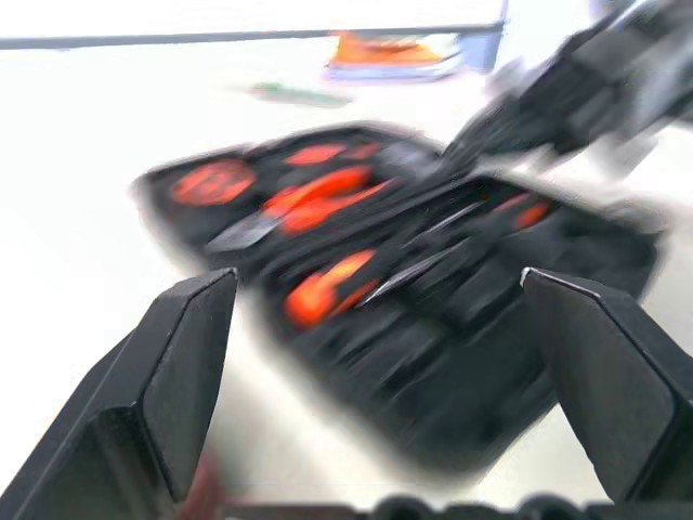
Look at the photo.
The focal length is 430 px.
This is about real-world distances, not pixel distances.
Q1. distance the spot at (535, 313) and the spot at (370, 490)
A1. 91 mm

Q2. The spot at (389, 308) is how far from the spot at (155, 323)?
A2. 151 mm

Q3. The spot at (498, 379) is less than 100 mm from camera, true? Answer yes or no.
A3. No

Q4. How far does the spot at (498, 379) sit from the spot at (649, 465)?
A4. 123 mm

